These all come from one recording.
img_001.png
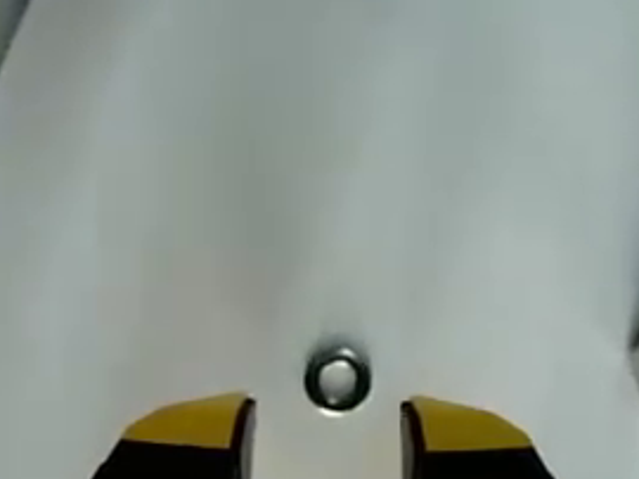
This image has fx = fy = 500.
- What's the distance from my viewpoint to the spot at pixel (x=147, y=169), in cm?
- 14.9 cm
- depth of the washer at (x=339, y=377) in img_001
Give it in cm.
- 14.1 cm
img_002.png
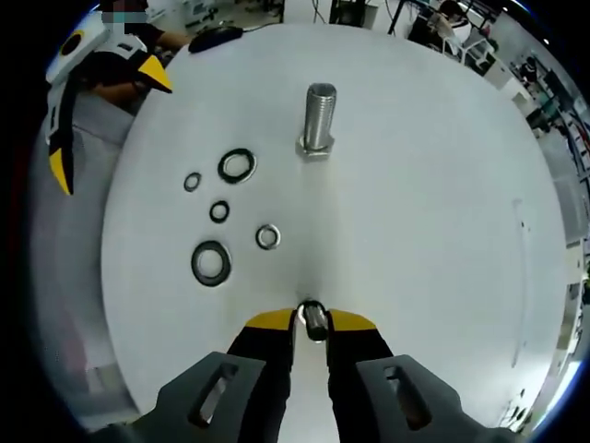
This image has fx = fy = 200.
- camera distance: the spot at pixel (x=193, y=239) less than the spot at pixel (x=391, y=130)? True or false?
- True
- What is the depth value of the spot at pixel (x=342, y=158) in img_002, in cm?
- 16.3 cm
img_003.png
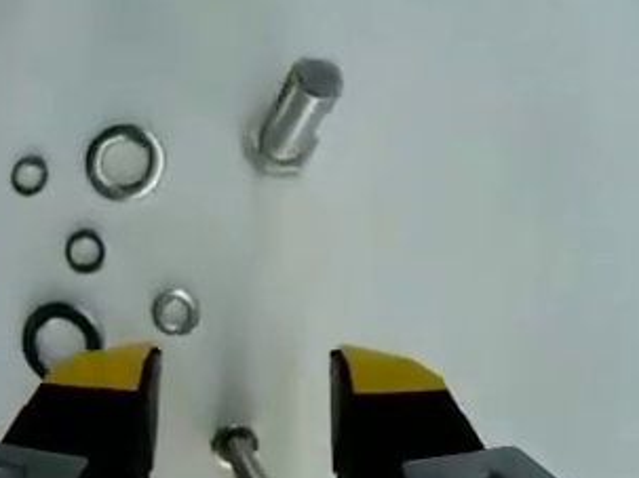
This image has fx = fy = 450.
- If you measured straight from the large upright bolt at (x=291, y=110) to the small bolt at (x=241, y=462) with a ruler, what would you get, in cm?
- 12.7 cm
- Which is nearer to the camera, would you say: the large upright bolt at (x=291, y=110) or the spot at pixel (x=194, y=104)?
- The large upright bolt at (x=291, y=110)
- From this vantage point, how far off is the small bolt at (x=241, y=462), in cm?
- 14.5 cm
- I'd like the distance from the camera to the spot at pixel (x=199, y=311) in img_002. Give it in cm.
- 13.0 cm
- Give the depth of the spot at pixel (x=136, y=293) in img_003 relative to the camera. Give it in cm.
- 17.5 cm
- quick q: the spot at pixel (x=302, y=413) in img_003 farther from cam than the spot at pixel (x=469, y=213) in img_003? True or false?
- False
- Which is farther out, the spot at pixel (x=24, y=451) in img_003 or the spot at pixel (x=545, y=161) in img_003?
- The spot at pixel (x=545, y=161) in img_003
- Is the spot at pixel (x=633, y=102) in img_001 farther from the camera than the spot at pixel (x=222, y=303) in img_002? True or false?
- True
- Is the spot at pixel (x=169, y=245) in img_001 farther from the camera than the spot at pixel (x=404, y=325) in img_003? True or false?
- False
